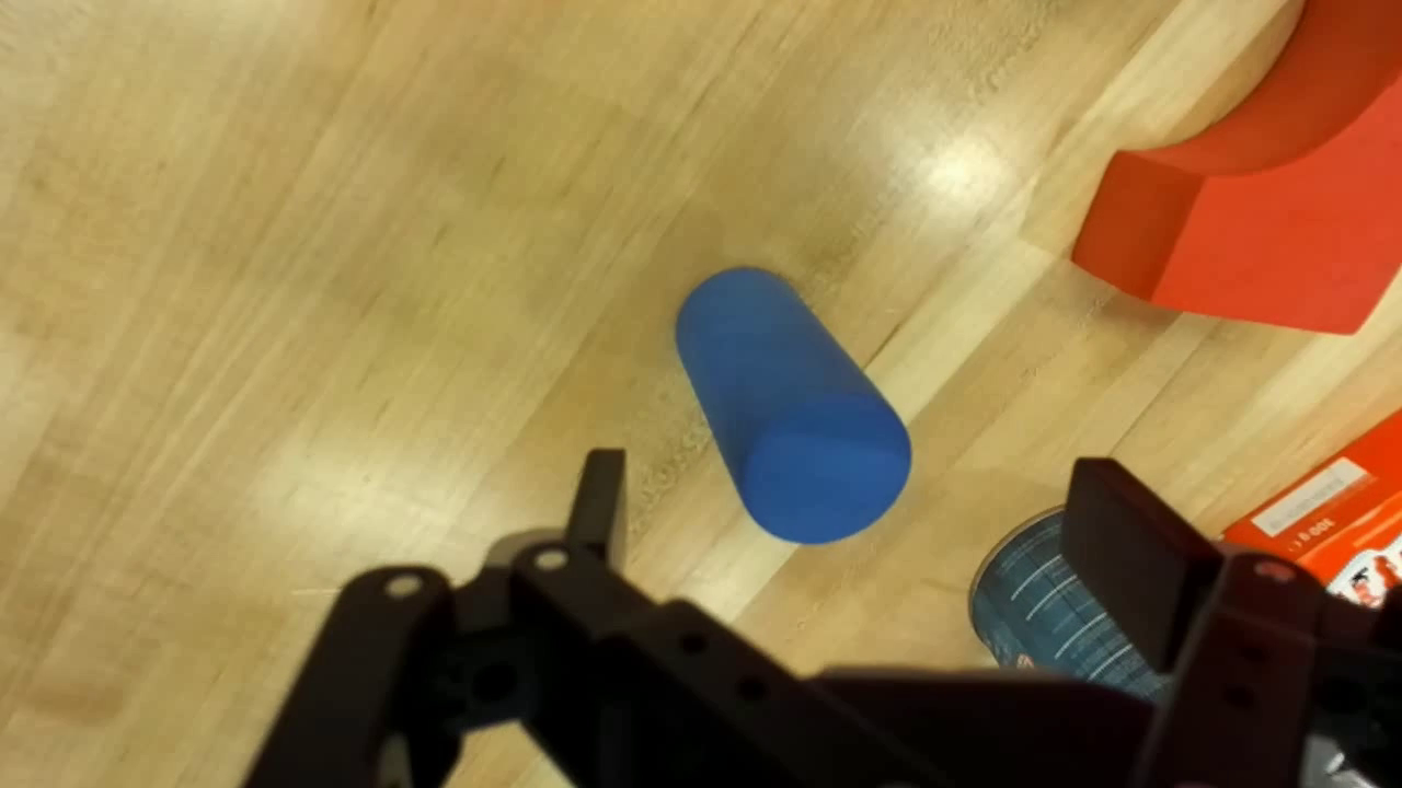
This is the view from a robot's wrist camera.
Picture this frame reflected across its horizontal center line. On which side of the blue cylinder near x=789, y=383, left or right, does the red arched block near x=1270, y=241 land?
right

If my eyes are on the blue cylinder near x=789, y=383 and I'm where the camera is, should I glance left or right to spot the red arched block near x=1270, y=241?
right

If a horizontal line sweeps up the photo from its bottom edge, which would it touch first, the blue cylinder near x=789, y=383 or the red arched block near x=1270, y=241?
the blue cylinder

